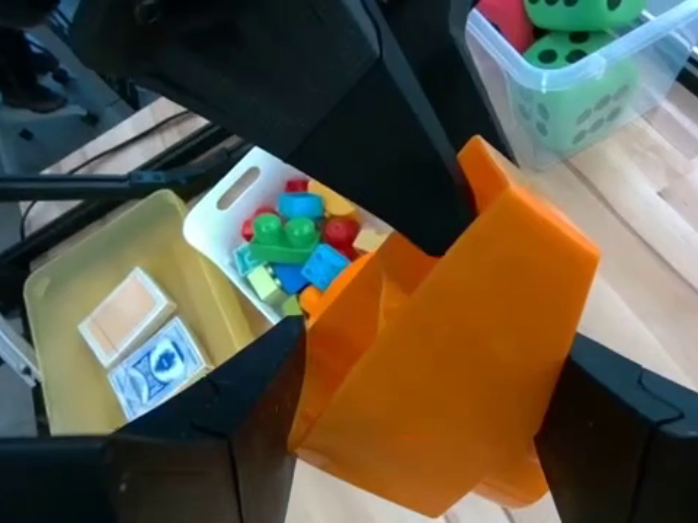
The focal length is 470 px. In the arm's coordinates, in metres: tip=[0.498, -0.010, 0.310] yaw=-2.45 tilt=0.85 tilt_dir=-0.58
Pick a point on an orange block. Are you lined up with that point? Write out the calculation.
Orange block: at (438, 350)
Spot straight below the gripper: (418, 338)
Offset right in the image ≈ 0.009 m
Offset up in the image ≈ -0.009 m
Image right, in the arm's axes = (cos(yaw), sin(yaw)) = (cos(-2.45), sin(-2.45)) = (-0.770, -0.638)
Image up, in the arm's axes = (-sin(yaw), cos(yaw)) = (0.638, -0.770)
Move = offset right × image right + offset up × image up = 0.009 × (-0.770, -0.638) + (-0.009) × (0.638, -0.770) = (-0.013, 0.001) m
Goal = tip + move = (0.498, -0.010) + (-0.013, 0.001) = (0.485, -0.009) m
Length of the move = √((-0.013)² + 0.001²) = 0.013 m
Lined up (within 0.02 m)? 0.013 < 0.02, so yes
